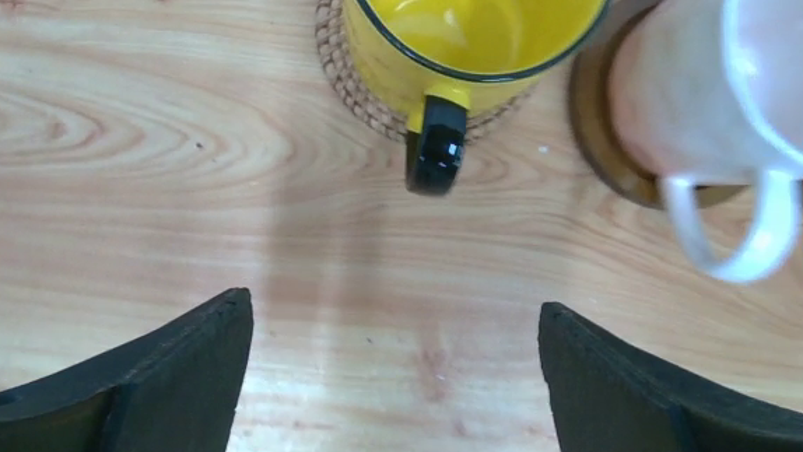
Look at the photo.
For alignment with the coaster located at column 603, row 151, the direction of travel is right.
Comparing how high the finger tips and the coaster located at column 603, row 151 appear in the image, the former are lower.
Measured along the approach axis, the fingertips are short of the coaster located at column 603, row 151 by 11.6 cm.
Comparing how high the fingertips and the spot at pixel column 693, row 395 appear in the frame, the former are higher.
